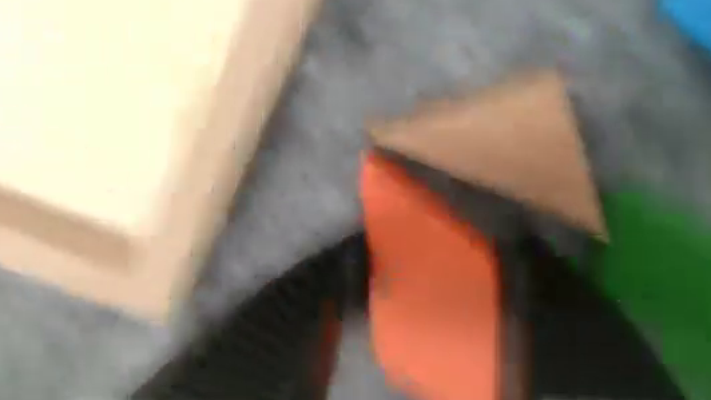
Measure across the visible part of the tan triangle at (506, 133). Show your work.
Physical size ≈ 2.1 cm
Edge pixels: (485, 186), (530, 75)
Size in pixels = √((530 - 485)² + (186 - 75)²) = 120 px
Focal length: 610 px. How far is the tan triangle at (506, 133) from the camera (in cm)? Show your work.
Distance = focal length · physical size / size in pixels = 610 · 2.1 / 120 = 10.7 cm
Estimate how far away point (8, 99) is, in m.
0.107
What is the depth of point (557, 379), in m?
0.081
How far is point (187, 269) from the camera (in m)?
0.116
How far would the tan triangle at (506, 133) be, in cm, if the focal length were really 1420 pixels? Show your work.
Distance = focal length · physical size / size in pixels = 1420 · 2.1 / 120 = 24.9 cm
